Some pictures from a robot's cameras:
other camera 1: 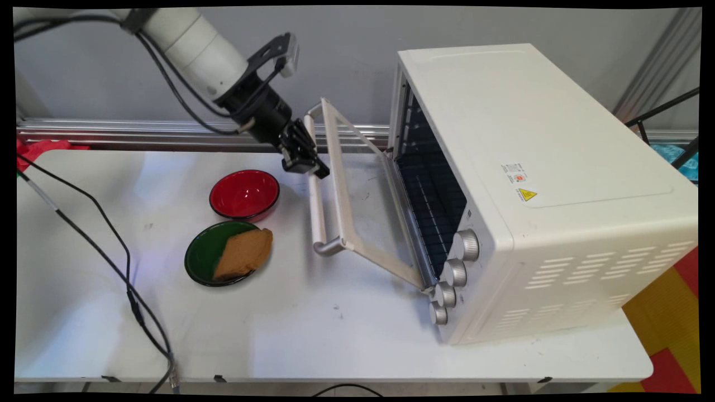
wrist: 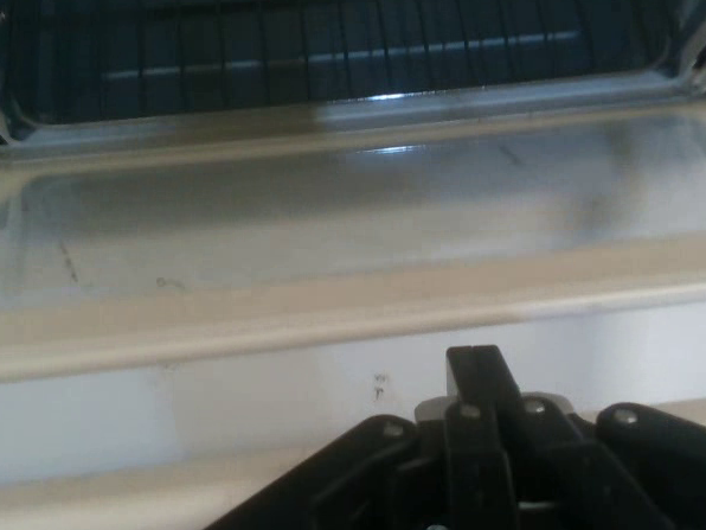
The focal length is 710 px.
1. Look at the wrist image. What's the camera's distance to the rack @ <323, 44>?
Approx. 17.8 inches
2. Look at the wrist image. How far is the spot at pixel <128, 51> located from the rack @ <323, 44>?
Approx. 4.7 inches
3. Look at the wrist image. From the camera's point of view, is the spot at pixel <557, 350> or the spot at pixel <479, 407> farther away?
The spot at pixel <557, 350>
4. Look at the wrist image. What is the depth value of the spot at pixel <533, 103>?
Approx. 17.1 inches
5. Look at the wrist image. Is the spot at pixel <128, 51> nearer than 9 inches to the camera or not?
Nope
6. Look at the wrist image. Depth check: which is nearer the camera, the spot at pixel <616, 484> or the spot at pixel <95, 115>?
The spot at pixel <616, 484>
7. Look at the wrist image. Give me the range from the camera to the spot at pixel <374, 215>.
Approx. 16.6 inches
